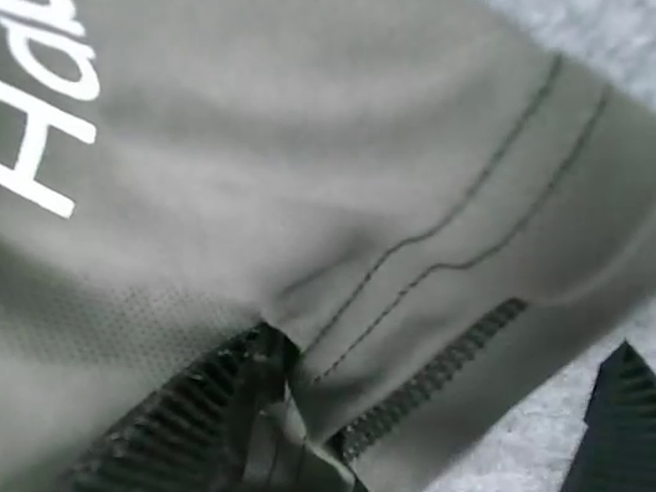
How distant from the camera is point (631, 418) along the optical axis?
9.3cm

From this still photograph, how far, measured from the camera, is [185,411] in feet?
0.32

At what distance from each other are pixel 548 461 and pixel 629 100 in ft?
0.29

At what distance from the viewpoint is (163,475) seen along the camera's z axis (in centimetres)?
8.5

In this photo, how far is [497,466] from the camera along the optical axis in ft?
0.45

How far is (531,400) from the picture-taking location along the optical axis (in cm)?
12.3

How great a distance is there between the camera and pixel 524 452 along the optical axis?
0.13 meters

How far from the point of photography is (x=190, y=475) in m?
0.09

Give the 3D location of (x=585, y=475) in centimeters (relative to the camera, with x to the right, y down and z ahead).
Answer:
(3.8, 3.4, 8.3)

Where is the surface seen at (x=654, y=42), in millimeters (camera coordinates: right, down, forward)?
(44, -27, 78)

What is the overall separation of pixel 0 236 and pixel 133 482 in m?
0.06

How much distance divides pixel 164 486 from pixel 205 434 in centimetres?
1.2

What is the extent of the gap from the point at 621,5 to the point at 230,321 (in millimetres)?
90

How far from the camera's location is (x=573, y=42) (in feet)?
0.26

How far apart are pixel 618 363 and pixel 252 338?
0.07m

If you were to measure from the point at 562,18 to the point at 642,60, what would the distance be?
1.3 centimetres

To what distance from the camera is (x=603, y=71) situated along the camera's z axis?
8.2 cm

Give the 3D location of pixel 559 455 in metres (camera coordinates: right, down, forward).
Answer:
(0.054, 0.049, 0.132)
